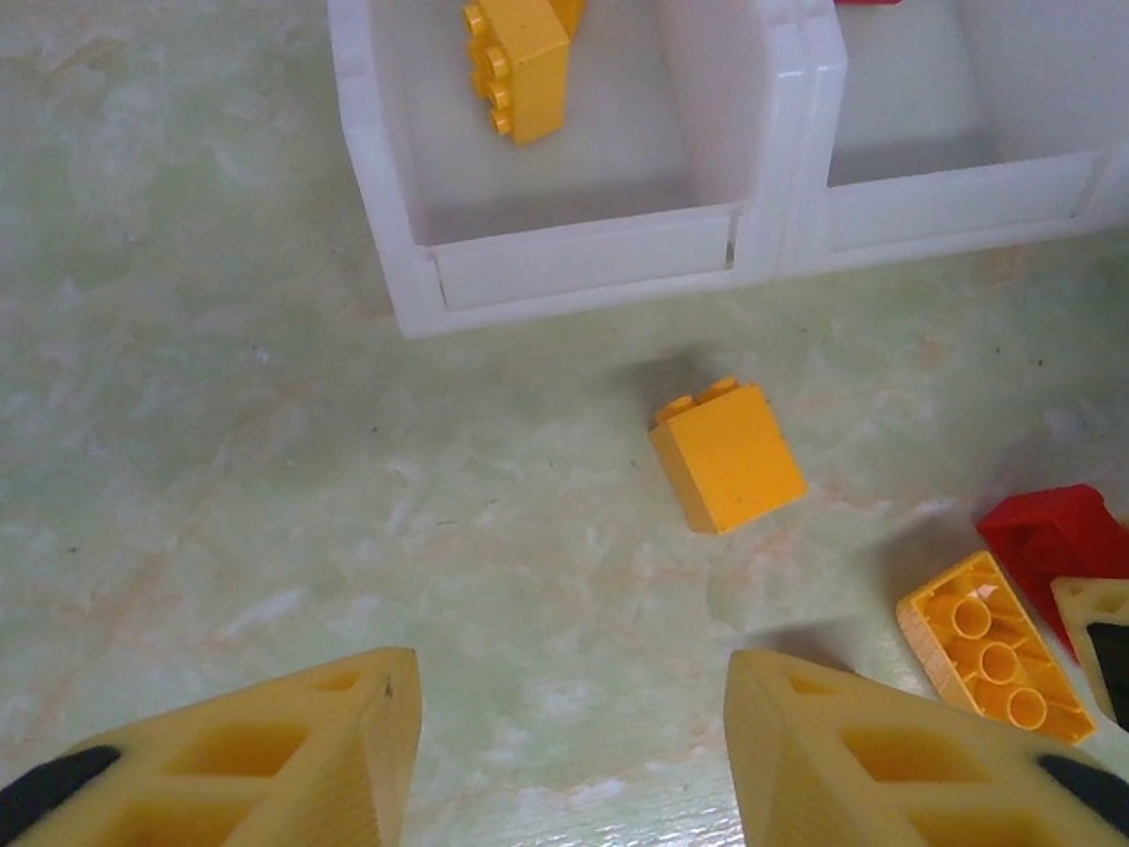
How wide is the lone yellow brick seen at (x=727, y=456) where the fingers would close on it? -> Approx. 3.9 cm
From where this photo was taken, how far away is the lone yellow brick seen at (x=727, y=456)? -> Approx. 21.2 cm
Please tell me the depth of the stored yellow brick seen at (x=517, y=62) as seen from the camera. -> Approx. 20.9 cm
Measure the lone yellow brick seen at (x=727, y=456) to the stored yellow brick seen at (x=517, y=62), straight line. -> Approx. 13.5 cm
